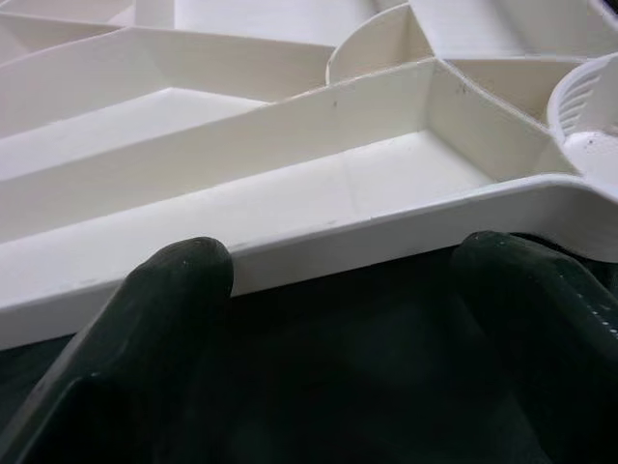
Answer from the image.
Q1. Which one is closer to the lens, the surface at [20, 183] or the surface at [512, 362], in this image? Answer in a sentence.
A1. Of the surface at [512, 362] and the surface at [20, 183], the one nearer the lens is the surface at [512, 362].

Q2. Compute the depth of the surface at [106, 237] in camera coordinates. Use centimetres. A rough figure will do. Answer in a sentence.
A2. Relative to the camera, the surface at [106, 237] sits at a depth of 15 centimetres.

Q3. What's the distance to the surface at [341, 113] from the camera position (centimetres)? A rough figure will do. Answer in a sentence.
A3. From the lens, the surface at [341, 113] is about 14 centimetres away.

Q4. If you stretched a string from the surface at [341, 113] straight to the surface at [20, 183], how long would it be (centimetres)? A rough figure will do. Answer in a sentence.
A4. The actual distance between the surface at [341, 113] and the surface at [20, 183] is close to 12 centimetres.

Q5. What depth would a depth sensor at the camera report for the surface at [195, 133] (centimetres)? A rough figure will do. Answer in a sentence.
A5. From where the picture was taken, the surface at [195, 133] is about 14 centimetres away.

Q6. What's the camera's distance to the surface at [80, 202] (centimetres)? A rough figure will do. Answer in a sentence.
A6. The scene depth at the surface at [80, 202] is 15 centimetres.

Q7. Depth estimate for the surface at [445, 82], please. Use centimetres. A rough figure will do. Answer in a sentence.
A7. Seen from the camera, the surface at [445, 82] lies at a depth of 14 centimetres.

